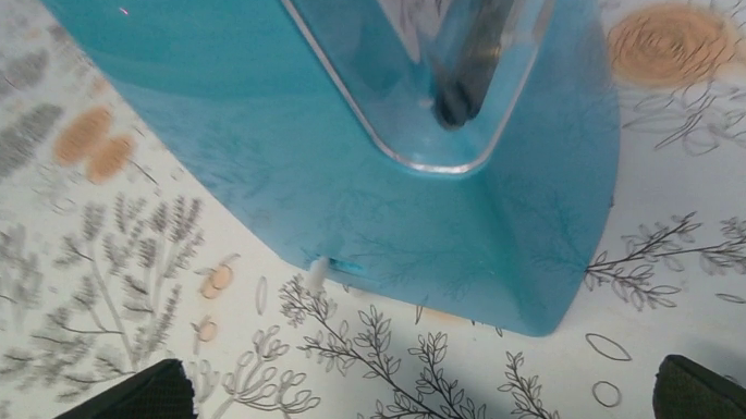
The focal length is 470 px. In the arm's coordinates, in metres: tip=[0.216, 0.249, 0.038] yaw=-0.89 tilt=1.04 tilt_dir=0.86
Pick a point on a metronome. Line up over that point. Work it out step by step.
Metronome: at (396, 132)
Where the gripper would land: (464, 417)
Offset right in the picture ~ 0.009 m (as if seen from straight overhead; perspective puts the point's pixel left of the landing spot)
Offset up in the picture ~ 0.030 m
Picture right, in the arm's axes = (cos(yaw), sin(yaw)) = (cos(-0.89), sin(-0.89)) = (0.629, -0.777)
Picture up, in the arm's axes = (-sin(yaw), cos(yaw)) = (0.777, 0.629)
Move = offset right * picture right + offset up * picture up = 0.009 * (0.629, -0.777) + 0.030 * (0.777, 0.629) = (0.029, 0.012) m
Target = tip + move = (0.216, 0.249) + (0.029, 0.012) = (0.245, 0.261) m
Length of the move = sqrt(0.029**2 + 0.012**2) = 0.031 m
Lined up already (within 0.02 m)? 0.031 >= 0.02, so no
